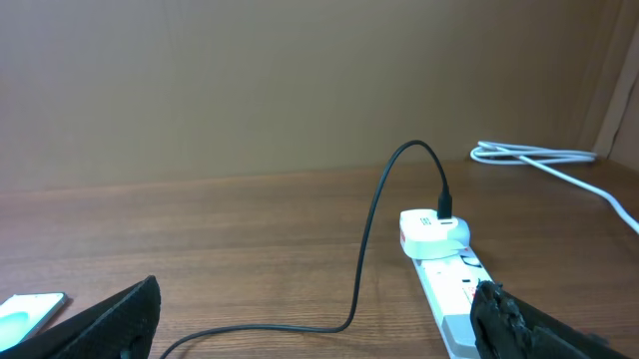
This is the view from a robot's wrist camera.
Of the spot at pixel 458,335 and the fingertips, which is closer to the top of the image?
The fingertips are nearer the top of the image than the spot at pixel 458,335.
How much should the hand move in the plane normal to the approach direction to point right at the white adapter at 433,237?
Move 11.8 cm right and 12.0 cm down.
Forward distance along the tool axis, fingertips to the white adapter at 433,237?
It's 20.3 cm.
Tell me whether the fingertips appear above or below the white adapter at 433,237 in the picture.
In the picture, the fingertips are below the white adapter at 433,237.
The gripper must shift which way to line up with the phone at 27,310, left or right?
Left, I think.
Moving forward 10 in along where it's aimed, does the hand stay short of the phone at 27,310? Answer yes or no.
no
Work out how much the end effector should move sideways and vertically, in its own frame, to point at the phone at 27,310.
Go 30.6 cm left and 19.6 cm down.
